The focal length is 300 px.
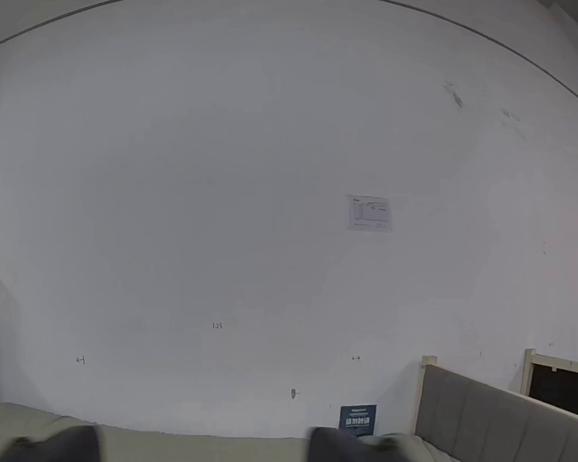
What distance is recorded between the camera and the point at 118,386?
1.047 m

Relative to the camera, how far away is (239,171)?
137.5 cm

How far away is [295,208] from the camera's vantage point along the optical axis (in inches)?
53.88

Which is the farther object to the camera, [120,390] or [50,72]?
[50,72]

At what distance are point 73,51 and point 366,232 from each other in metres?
2.091

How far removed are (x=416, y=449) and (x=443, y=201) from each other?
3.744 feet

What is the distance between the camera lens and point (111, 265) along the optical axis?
1.182m

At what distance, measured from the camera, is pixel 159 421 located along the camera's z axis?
1037 mm

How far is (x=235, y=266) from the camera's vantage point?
1263 millimetres

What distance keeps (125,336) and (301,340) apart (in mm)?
768

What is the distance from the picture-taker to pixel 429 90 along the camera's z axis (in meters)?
1.683

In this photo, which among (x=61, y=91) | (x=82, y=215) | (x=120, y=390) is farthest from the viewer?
(x=61, y=91)

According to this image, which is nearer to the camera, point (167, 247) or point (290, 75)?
point (167, 247)

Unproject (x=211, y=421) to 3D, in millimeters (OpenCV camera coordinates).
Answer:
(-295, 799, 1077)

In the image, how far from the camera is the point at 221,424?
1.080 m

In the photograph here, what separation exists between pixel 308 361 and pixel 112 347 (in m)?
0.872

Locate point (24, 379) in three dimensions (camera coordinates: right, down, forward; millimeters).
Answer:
(-1284, 693, 961)

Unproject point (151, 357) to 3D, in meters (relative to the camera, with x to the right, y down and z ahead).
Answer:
(-0.573, 0.530, 1.109)

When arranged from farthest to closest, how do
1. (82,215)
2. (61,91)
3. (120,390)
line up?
(61,91) → (82,215) → (120,390)

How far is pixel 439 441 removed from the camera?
90.3 centimetres

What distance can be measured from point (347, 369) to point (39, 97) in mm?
2306

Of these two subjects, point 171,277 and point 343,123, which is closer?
point 171,277

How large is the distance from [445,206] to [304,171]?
29.41 inches
